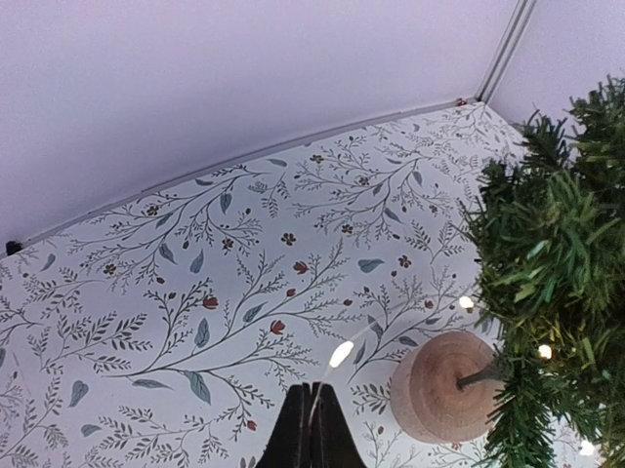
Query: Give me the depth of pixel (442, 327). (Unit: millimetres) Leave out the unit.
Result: 346
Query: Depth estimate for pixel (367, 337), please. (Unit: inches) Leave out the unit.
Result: 13.0
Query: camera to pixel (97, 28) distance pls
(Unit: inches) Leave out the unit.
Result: 9.3
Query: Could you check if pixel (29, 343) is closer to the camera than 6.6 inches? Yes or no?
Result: No
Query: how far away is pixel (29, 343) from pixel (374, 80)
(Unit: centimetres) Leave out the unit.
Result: 61.1
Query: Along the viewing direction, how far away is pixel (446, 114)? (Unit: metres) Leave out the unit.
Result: 0.611
